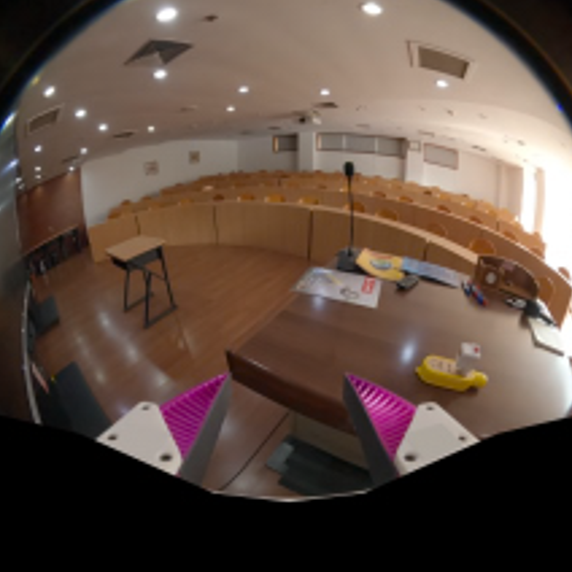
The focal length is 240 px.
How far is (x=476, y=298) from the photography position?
705 mm

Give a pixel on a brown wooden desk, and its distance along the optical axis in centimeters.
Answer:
(325,346), 54.3 centimeters

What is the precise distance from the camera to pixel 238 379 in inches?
22.30

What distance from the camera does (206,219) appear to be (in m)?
3.827

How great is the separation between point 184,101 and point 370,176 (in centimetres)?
578.1

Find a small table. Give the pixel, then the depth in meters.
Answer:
(141,265), 1.795 meters

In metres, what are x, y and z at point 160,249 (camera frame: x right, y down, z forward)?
(-1.147, -0.334, 1.926)

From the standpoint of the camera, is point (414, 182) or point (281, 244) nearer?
point (281, 244)

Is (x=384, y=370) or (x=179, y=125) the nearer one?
(x=384, y=370)

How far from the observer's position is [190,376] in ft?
5.057

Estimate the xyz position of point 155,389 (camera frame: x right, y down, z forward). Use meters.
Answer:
(-0.945, 0.744, 1.385)

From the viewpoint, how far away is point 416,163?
5.727 meters

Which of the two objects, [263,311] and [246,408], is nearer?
[246,408]

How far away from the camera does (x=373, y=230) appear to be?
2.536 meters

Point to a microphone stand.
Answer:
(349, 198)

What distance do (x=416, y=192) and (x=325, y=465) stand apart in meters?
4.998

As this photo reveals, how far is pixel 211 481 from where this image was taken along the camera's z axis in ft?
2.970

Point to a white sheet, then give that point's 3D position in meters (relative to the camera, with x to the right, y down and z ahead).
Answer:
(341, 290), at (0.184, 0.013, 0.775)

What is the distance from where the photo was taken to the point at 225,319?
2.169 meters

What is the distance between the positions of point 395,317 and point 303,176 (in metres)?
6.403

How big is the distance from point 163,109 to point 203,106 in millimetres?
641
